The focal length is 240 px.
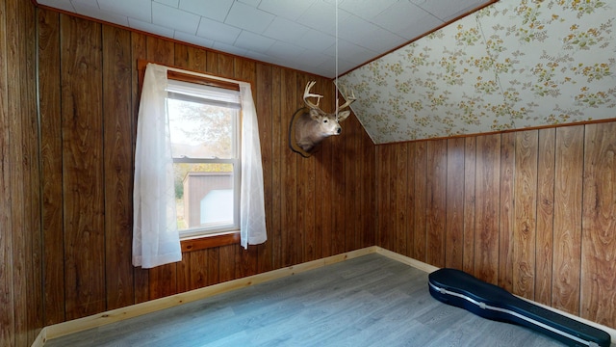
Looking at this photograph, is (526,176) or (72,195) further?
(526,176)

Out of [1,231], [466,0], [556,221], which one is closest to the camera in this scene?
[1,231]

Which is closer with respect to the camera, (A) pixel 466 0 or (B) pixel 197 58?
(A) pixel 466 0

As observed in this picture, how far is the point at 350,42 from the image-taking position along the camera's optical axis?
215cm

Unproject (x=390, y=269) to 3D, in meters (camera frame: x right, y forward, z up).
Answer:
(1.02, 2.93, -1.18)

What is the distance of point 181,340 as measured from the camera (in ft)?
5.75

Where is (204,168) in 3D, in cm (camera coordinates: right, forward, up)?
(-103, 235, 5)

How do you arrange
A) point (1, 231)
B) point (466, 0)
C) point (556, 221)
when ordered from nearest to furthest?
point (1, 231) → point (466, 0) → point (556, 221)

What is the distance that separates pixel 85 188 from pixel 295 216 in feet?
6.23

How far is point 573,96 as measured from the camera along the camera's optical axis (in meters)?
1.73

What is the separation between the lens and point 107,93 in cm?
191

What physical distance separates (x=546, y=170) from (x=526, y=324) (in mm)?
1255

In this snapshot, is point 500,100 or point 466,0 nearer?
point 466,0

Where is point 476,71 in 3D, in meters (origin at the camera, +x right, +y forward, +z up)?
(1.41, 1.99, 0.85)

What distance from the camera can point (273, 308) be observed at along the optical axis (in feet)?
7.00

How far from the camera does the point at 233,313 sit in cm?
206

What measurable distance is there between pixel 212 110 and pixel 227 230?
4.04 feet

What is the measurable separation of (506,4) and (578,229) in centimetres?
179

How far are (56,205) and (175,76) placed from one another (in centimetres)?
135

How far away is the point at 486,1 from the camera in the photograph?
1.57 metres

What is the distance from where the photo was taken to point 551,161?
2.00 m

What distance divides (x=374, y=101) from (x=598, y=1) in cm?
178

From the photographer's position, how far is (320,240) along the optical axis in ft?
9.93
